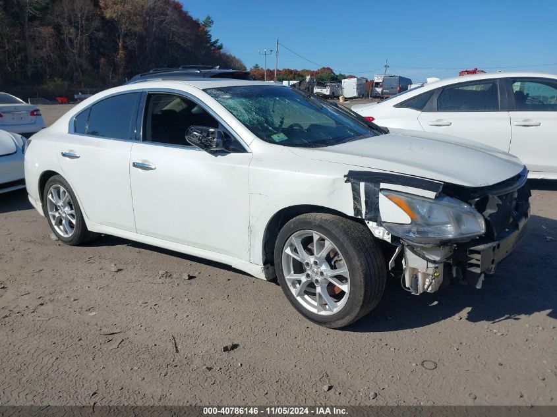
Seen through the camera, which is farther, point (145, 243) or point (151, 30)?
point (151, 30)

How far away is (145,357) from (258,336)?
2.45ft

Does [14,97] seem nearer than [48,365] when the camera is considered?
No

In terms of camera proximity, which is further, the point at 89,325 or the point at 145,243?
the point at 145,243

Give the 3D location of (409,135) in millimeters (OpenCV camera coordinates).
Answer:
(1203, -674, 4512)

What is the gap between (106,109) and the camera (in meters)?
4.78

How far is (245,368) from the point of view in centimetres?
300

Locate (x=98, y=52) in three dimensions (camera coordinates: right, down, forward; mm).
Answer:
(-23762, -20628, 64625)

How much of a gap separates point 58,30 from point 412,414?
67794mm

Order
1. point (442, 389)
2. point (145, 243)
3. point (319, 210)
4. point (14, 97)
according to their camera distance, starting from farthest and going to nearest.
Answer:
point (14, 97), point (145, 243), point (319, 210), point (442, 389)

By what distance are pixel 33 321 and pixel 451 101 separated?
231 inches

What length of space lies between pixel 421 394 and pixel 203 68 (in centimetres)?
566

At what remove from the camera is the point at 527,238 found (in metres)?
4.98

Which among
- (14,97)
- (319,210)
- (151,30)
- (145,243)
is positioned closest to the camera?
(319,210)

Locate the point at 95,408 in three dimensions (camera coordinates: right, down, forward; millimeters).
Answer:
(-1000, 1093, 2670)

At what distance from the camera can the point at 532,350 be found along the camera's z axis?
10.0ft

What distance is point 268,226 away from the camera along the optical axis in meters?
3.56

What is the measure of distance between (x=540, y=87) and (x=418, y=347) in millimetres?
4974

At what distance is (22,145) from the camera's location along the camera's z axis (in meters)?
7.55

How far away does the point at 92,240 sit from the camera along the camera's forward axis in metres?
5.26

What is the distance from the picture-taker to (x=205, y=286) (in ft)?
13.6

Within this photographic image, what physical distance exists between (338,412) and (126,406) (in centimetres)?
115

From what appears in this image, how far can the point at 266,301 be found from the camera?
3.86m
